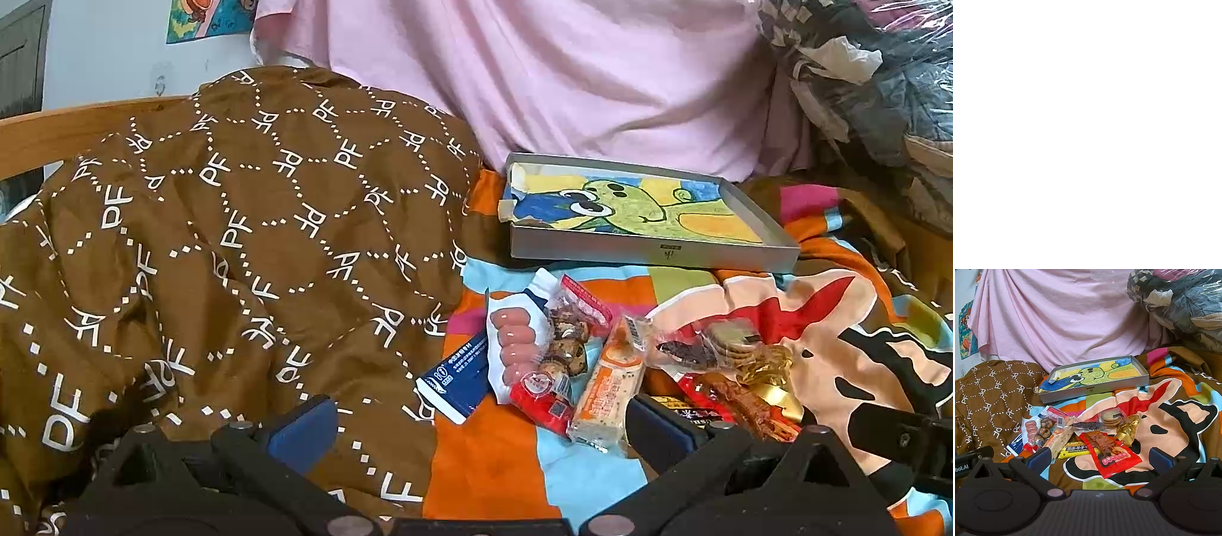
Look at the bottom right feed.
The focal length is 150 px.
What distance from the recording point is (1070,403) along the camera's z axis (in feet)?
1.561

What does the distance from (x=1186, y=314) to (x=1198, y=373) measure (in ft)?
0.679

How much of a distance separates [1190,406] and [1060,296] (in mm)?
701

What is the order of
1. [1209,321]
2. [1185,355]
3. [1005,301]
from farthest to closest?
1. [1005,301]
2. [1185,355]
3. [1209,321]

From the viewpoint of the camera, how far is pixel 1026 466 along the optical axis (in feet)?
0.251

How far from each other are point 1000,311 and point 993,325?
78 millimetres

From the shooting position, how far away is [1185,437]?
0.752 feet

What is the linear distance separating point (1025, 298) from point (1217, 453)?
918 mm

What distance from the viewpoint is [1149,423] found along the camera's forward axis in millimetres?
320

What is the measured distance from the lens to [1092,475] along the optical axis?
0.787 ft

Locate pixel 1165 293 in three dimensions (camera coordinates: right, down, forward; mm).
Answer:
(242, -369, 359)

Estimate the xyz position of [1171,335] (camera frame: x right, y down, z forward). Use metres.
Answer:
(0.398, -0.336, 0.611)

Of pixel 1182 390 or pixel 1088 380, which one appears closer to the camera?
pixel 1182 390

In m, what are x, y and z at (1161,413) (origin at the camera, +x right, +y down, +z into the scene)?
(0.166, 0.023, 0.318)

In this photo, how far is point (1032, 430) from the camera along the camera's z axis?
0.380 meters

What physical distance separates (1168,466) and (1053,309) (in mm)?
755

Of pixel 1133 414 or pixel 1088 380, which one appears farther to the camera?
pixel 1088 380

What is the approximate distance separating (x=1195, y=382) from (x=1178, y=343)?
13.71 inches

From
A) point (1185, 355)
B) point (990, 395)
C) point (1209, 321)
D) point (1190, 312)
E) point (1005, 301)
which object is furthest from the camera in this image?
point (1005, 301)

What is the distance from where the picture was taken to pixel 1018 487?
5.3 centimetres

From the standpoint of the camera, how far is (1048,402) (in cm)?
49.4

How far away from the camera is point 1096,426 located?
0.369 meters

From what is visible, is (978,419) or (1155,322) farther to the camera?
(1155,322)
